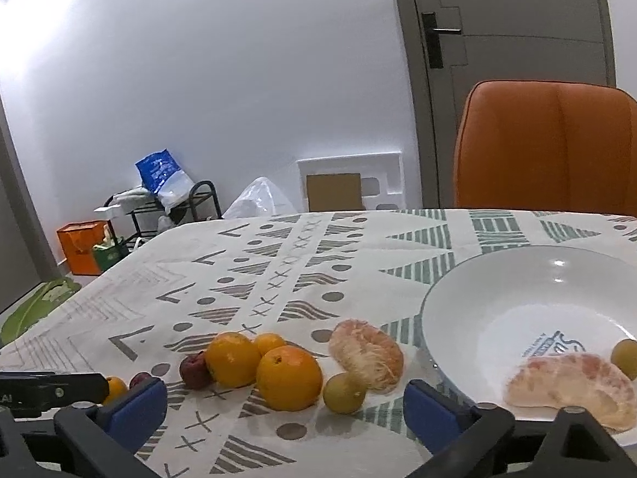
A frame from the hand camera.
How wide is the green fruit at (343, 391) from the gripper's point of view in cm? 2.5 cm.
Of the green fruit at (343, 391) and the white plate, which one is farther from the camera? The white plate.
